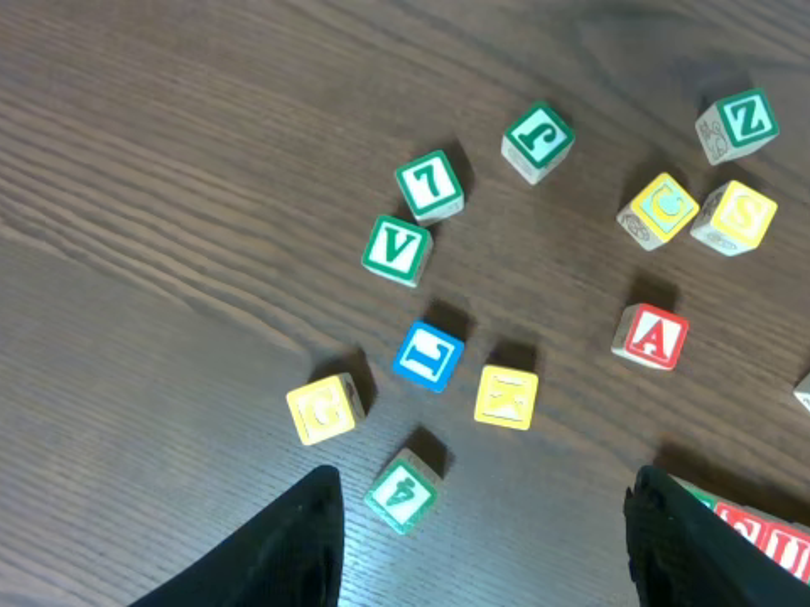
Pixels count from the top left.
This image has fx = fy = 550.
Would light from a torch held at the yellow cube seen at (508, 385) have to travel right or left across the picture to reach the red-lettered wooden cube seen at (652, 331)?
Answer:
Right.
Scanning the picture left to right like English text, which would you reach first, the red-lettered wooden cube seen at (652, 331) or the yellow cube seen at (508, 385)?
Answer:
The yellow cube.
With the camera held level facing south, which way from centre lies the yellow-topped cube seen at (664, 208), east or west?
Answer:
West.
